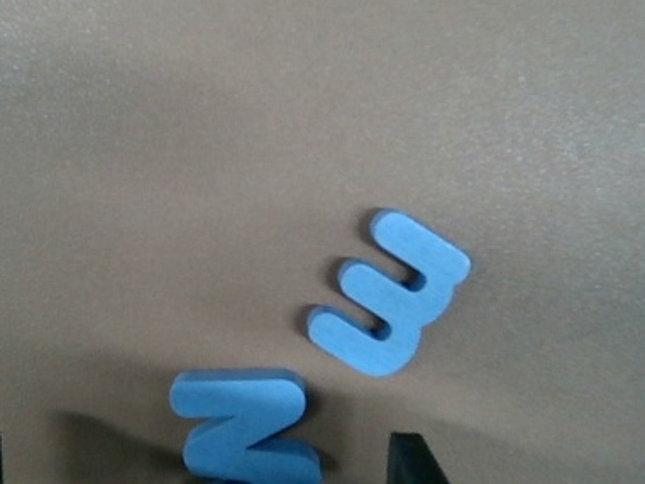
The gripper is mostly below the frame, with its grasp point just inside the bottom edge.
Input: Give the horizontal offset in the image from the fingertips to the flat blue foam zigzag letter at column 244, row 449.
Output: About 1.2 cm to the right, I think.
